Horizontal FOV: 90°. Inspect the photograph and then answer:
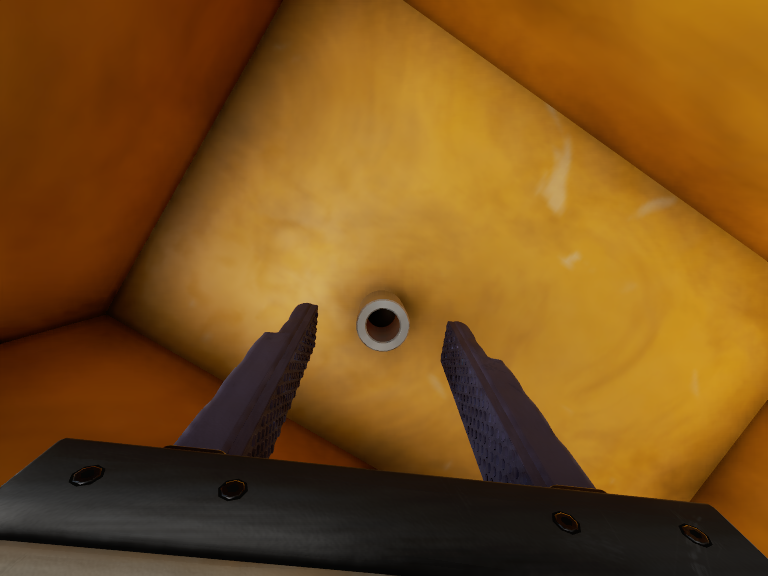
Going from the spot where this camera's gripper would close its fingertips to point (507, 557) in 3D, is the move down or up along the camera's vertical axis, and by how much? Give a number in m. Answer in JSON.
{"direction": "down", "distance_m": 0.017}

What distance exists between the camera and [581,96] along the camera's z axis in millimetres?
225

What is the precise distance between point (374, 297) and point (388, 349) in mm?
33

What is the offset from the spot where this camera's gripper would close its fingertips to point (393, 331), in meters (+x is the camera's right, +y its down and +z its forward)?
(0.008, 0.003, 0.033)

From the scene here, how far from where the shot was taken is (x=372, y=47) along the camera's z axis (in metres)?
0.24

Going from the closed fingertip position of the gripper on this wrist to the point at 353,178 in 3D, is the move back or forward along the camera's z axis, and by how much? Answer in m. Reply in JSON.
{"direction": "forward", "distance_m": 0.046}

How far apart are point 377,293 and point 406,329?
0.04 meters

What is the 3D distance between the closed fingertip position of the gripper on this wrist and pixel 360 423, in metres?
0.10

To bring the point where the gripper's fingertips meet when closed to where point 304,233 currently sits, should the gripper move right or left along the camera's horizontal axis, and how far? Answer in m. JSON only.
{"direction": "left", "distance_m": 0.052}

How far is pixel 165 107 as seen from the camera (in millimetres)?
196

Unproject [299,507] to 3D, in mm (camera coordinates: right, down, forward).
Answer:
(-14, 36, 63)

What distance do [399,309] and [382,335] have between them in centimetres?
2.7

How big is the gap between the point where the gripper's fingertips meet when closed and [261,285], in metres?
0.10

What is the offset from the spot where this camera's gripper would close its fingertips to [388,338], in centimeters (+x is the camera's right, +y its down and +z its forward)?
(0.5, 0.6, 2.5)

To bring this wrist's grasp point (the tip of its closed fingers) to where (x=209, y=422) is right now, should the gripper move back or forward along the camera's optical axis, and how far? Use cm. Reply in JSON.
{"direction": "back", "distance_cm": 11.0}

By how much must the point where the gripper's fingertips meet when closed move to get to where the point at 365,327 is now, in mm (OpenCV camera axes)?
(-9, -1, 18)

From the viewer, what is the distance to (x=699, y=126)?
0.19 metres

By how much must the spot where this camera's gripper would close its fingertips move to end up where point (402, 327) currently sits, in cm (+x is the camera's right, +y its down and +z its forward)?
(1.3, -0.1, 1.8)

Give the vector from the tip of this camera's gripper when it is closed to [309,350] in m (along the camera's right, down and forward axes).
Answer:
(-0.034, 0.005, -0.024)

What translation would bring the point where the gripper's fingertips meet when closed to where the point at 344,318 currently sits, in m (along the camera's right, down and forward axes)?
(-0.026, -0.003, 0.057)
